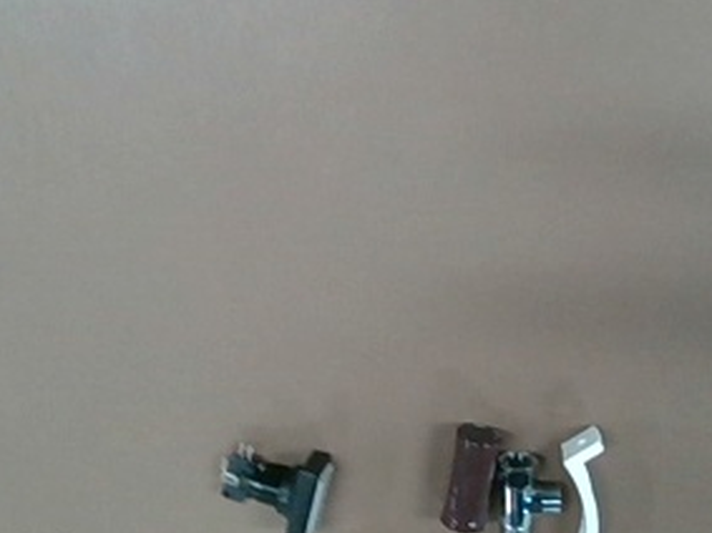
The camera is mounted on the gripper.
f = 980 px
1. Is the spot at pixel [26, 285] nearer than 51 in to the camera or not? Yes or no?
Yes
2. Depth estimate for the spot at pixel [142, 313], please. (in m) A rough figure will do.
About 0.61 m
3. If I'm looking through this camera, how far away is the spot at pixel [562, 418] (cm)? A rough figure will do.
About 60 cm
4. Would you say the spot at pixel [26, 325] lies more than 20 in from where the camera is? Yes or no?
Yes
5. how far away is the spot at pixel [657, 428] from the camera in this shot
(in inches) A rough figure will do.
About 24 in
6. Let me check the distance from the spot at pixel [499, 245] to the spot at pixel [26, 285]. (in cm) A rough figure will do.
About 29 cm
